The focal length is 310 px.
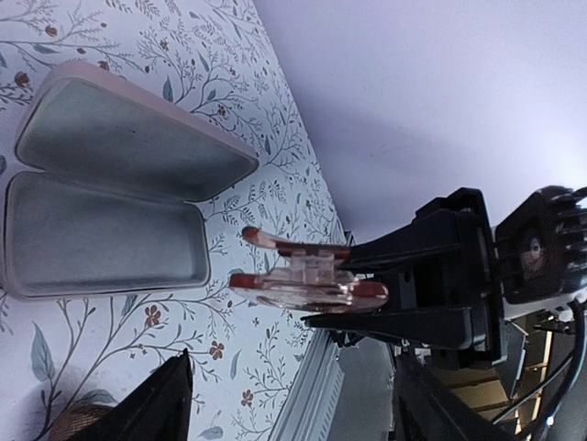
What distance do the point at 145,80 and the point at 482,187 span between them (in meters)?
0.664

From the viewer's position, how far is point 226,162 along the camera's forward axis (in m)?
0.212

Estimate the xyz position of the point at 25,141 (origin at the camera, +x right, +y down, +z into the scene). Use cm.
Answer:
(-13.0, -3.7, 11.2)

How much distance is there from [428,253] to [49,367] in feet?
0.692

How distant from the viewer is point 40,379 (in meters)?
0.114

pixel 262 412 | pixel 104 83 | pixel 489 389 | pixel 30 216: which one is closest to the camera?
pixel 104 83

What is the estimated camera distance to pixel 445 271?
0.506ft

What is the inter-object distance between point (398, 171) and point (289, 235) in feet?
1.124

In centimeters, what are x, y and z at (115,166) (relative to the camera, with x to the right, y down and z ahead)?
(-10.9, -3.0, 17.2)

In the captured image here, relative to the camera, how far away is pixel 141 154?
17.5 cm

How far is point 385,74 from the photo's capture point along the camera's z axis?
22.95 inches

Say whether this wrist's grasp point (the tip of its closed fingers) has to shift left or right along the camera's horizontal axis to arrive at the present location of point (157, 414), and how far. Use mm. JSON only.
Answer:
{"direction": "left", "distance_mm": 37}

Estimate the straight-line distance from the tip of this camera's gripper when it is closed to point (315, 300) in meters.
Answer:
0.043

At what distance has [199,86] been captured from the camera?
321 millimetres

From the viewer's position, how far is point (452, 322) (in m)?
0.127

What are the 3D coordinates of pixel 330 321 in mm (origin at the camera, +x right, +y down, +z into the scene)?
(19, 50, 142)

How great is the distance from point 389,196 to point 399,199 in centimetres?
2.5

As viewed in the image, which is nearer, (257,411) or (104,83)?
(104,83)

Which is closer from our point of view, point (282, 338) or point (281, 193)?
point (282, 338)

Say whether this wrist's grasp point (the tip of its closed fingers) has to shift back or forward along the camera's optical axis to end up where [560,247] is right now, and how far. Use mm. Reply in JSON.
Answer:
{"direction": "back", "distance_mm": 23}

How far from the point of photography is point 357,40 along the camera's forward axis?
0.574 meters

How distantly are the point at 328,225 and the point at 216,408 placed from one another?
42.8 centimetres

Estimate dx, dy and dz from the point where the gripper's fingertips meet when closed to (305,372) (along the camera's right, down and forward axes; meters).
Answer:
(0.019, 0.153, 0.281)

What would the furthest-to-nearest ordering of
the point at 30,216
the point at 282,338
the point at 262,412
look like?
the point at 282,338 > the point at 262,412 > the point at 30,216

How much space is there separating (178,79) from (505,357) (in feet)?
1.166

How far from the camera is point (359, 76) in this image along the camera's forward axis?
59.9 centimetres

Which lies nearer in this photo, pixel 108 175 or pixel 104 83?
pixel 104 83
